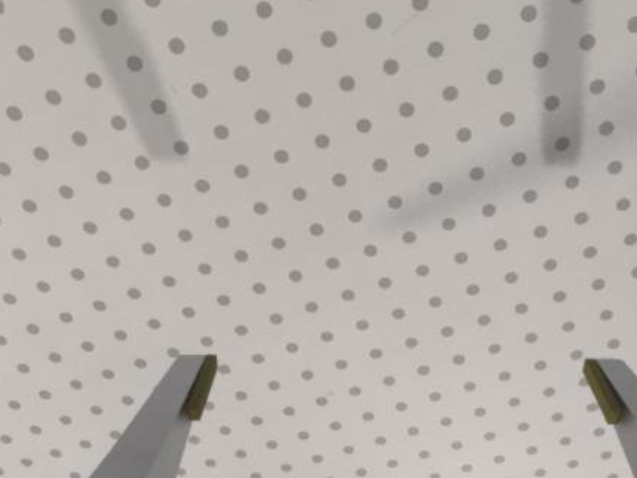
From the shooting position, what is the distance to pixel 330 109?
0.160m

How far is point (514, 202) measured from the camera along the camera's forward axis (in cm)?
16.8

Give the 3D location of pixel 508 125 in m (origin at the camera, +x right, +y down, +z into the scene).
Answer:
(0.046, -0.027, 0.159)

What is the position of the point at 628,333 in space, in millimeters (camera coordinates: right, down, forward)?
(89, 27, 185)

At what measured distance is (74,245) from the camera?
18.2 cm

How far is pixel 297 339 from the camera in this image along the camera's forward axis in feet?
0.631

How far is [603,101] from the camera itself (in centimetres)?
15.4

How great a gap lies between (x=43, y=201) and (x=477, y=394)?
0.132 m

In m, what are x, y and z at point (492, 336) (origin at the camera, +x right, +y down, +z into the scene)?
(0.050, 0.028, 0.188)

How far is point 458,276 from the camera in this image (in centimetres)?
17.9

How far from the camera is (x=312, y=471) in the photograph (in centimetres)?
21.7

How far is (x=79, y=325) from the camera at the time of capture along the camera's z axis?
0.195 m

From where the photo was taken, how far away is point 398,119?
0.524 feet
